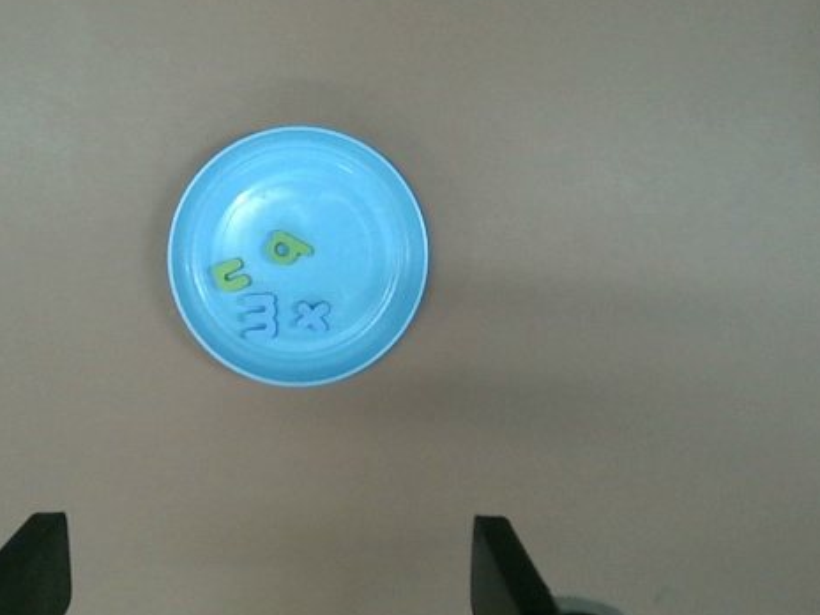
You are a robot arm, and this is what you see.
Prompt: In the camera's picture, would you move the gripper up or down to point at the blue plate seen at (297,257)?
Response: Shift up.

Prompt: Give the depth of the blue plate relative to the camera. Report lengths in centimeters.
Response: Roughly 54.3 cm from the viewpoint.

